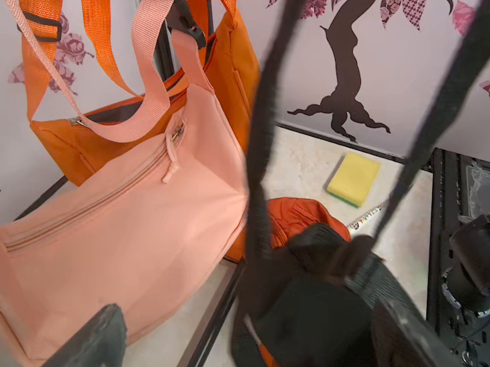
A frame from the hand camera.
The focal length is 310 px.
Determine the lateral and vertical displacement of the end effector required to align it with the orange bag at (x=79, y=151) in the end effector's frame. 17.4 centimetres left, 5.8 centimetres down.
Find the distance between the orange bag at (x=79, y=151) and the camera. About 32.2 centimetres.
